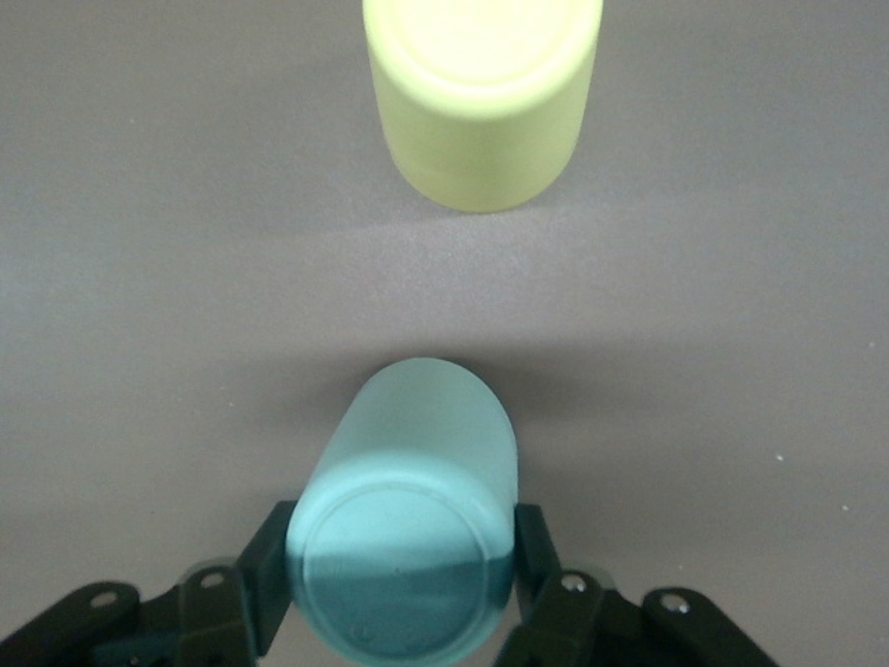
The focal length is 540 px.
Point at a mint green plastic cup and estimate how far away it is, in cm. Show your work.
Location: (399, 534)
Edge pixels: (297, 505), (513, 518)
Size in the image = sqrt((513 - 297)**2 + (518 - 505)**2) = 216 px
Physical size ~ 5.3 cm
Distance from the camera = focal length * physical size / size in the image = 540 * 5.3 / 216 = 13.2 cm
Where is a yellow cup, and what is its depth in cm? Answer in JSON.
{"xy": [479, 79], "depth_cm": 12.3}
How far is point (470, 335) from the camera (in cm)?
21.0
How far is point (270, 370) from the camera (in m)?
0.215
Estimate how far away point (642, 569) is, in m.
0.212
